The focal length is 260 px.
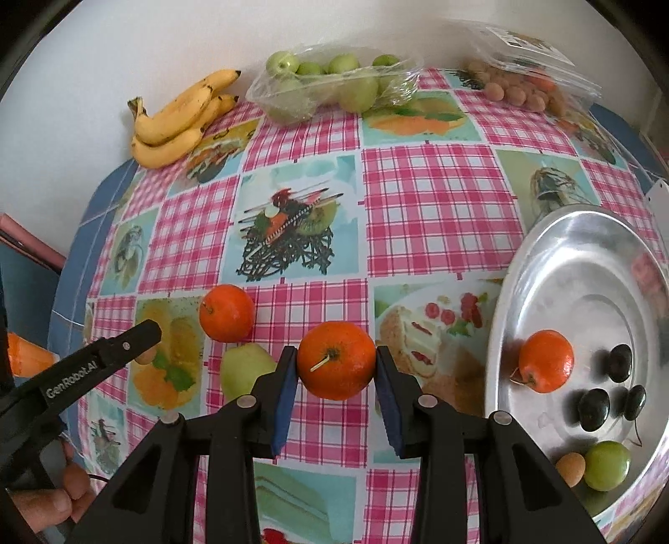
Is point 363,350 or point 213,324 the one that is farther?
point 213,324

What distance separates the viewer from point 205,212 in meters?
0.228

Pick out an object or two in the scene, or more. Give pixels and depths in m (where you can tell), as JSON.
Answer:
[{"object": "mandarin", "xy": [336, 361], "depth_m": 0.102}, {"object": "green plum", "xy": [607, 465]}]

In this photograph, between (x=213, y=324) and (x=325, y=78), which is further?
(x=325, y=78)

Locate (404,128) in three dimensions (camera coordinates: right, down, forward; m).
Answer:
(0.067, -0.150, 0.201)

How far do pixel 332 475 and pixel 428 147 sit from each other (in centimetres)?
25.9

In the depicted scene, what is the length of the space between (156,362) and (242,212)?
0.523 ft

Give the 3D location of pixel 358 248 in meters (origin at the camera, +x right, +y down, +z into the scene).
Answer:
(0.018, -0.027, 0.174)

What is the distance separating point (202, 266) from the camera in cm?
20.5

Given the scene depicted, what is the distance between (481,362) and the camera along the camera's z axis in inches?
5.14

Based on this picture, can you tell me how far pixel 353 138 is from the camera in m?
0.210

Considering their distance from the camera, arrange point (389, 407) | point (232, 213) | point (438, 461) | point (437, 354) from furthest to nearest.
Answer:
point (232, 213)
point (437, 354)
point (389, 407)
point (438, 461)

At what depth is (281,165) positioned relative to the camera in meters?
0.220

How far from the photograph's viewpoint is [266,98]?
0.625 feet

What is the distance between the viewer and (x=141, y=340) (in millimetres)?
123

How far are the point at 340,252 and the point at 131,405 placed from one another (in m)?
0.254

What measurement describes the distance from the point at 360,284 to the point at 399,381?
88mm

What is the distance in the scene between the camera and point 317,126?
231mm
